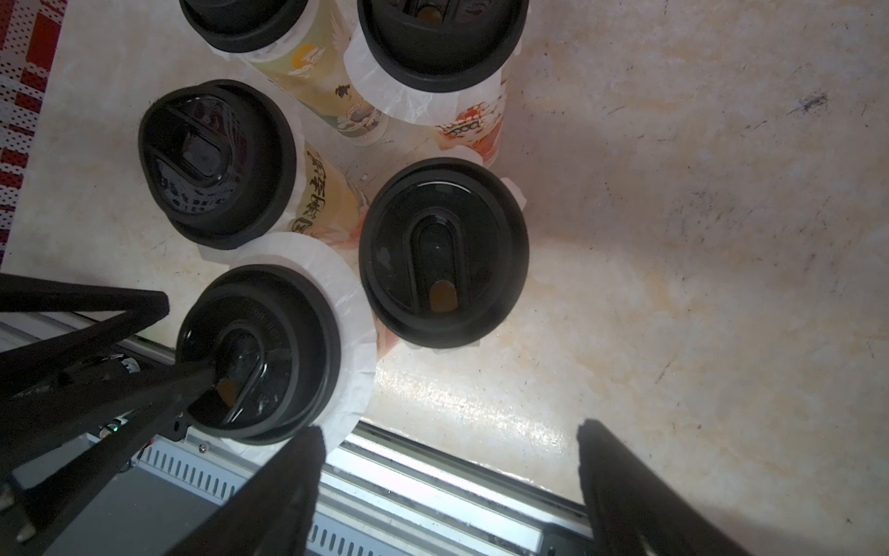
How far ahead along the tool axis is the black lid seen at (442, 251) from the TCP?
Around 7.7 centimeters.
What move in the plane perpendicular to the gripper's axis makes the tool tip face the black lid seen at (442, 251) head-on?
Left: 0.3 centimeters, up: 2.9 centimeters.
